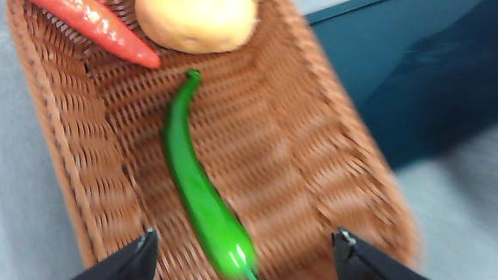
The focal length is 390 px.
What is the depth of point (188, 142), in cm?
28.6
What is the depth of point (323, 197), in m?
0.30
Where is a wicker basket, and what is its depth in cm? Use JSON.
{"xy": [327, 180], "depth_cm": 29.3}
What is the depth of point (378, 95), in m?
0.35
